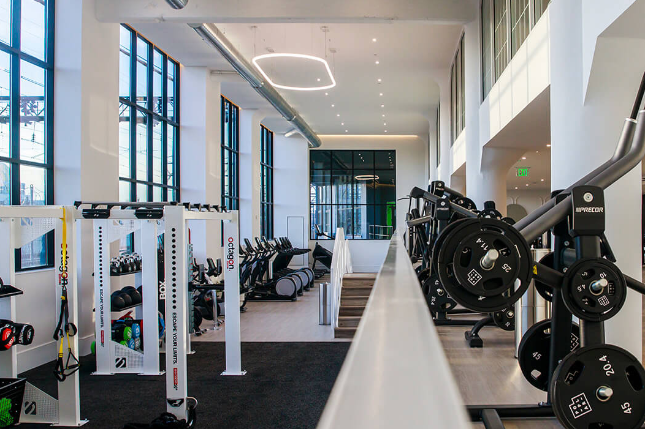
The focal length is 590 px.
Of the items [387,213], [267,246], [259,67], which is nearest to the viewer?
[259,67]

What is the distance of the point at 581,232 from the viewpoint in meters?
3.24

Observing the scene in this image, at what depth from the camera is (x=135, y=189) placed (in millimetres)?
10194

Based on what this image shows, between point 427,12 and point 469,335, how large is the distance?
16.0 feet

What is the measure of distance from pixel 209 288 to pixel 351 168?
14.7 metres

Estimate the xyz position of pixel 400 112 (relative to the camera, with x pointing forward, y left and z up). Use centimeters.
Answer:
(1855, -248, 323)

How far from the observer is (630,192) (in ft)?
15.8

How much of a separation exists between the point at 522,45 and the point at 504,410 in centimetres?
428

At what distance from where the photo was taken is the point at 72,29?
304 inches

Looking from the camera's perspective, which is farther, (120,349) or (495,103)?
(495,103)

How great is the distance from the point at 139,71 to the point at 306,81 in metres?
5.00

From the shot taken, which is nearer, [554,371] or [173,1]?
[554,371]

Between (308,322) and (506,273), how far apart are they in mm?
7200

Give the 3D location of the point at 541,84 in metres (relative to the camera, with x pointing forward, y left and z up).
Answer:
(5.81, -2.17, 1.29)

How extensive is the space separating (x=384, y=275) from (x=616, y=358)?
2.47 metres

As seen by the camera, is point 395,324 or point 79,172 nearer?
point 395,324

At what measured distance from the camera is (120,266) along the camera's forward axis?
8471 millimetres

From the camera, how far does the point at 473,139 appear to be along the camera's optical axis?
388 inches

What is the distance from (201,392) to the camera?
19.2 ft

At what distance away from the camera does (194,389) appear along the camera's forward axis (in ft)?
19.6

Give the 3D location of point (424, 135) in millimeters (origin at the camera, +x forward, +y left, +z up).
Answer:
(22957, -3992, 3102)

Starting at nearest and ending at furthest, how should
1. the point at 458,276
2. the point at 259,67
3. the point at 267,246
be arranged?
1. the point at 458,276
2. the point at 259,67
3. the point at 267,246

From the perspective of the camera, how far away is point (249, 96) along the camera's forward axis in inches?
618
